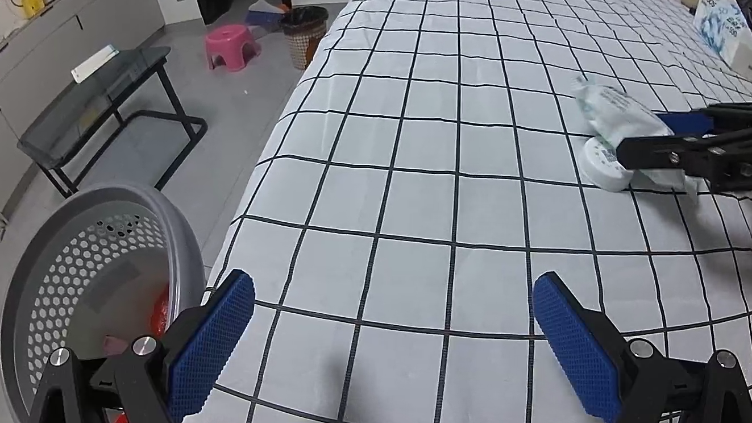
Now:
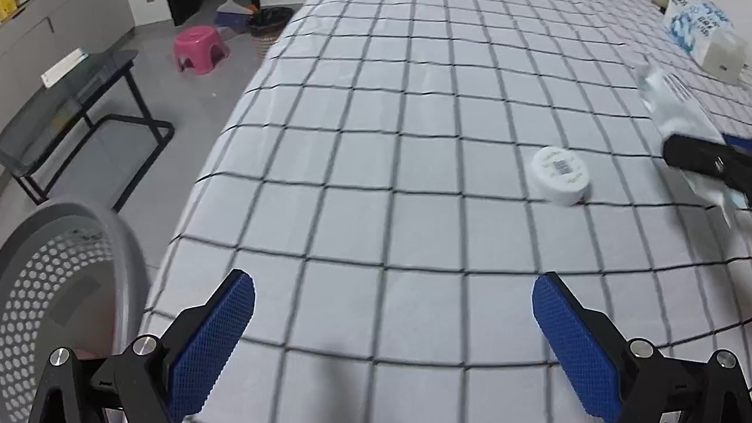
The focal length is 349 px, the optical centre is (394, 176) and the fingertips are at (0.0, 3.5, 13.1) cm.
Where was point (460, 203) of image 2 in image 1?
[521, 187]
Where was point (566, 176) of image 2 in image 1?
[614, 164]
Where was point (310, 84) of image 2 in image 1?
[367, 75]
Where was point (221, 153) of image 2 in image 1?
[283, 138]
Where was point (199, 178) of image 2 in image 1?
[259, 162]
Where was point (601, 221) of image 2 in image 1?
[647, 206]
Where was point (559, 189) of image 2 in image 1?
[608, 175]
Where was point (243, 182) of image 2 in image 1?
[308, 164]
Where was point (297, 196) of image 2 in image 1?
[365, 177]
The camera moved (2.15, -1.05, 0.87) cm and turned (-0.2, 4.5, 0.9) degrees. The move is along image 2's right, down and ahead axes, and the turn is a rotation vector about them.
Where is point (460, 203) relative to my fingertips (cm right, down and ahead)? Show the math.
In image 1: (521, 187)
Lens distortion: too large to triangulate
Depth by eye ≈ 18.9 cm
Right of the camera = (x − centre x) × depth ÷ focal length = (460 − 394) × 18.9 ÷ 349 = 3.6 cm
Down from the camera = (y − centre y) × depth ÷ focal length = (203 − 176) × 18.9 ÷ 349 = 1.5 cm
From the fingertips = (right, down, depth) − fingertips = (3.6, 1.5, 18.9) − (0.0, 3.5, 13.1) = (3.6, -2.0, 5.8) cm
Between the fingers? no
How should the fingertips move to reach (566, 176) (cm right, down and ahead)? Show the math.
In image 1: (614, 164)
Lens distortion: too large to triangulate
Depth by eye ≈ 18.7 cm
Right of the camera ≈ 10.0 cm
Down from the camera ≈ 0.0 cm
From the fingertips = (right, down, depth) − fingertips = (10.0, 0.0, 18.7) − (0.0, 3.5, 13.1) = (10.0, -3.5, 5.6) cm
Between the fingers? no
